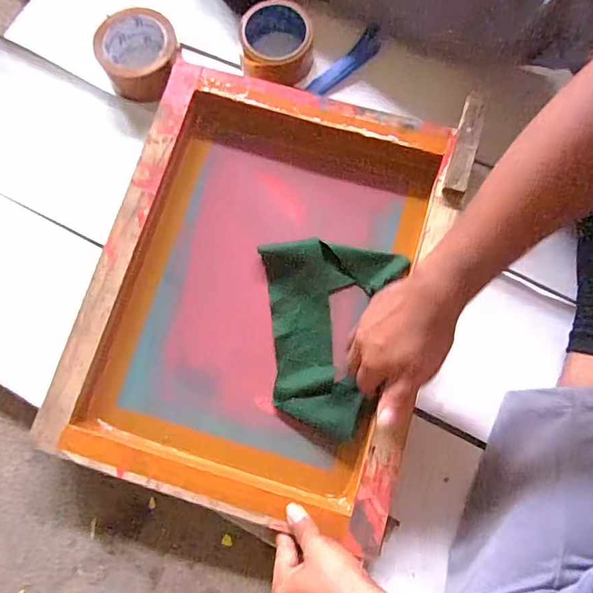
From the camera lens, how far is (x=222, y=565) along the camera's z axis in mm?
526

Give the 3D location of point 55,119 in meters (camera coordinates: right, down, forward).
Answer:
(-0.306, -0.225, 0.607)

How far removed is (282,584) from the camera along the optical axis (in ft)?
1.38

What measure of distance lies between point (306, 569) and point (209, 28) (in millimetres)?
632

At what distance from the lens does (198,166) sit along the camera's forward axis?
570mm

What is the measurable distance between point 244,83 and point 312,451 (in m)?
0.43

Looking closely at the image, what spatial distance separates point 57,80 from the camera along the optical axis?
607mm

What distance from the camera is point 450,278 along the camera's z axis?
1.355ft

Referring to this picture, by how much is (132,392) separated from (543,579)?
1.386 feet

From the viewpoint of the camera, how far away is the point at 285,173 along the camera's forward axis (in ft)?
1.90

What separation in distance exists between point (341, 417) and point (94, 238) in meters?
0.36

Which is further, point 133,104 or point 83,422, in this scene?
point 133,104

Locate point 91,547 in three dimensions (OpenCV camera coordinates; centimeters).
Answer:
(-22.6, 27.8, 52.3)

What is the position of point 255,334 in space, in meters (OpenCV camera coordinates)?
(-0.048, 0.044, 0.553)

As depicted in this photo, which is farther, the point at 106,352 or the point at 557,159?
the point at 106,352

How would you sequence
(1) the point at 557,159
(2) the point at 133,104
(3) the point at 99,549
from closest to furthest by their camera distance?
(1) the point at 557,159 → (3) the point at 99,549 → (2) the point at 133,104

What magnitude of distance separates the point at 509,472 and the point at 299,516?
0.21 meters

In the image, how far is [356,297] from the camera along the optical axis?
0.54 m

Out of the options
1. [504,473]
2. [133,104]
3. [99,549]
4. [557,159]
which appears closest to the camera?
[557,159]

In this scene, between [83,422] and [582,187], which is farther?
[83,422]

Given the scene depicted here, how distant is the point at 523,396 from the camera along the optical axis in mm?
494

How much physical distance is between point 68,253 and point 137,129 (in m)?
0.18

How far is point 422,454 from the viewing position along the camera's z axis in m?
0.50
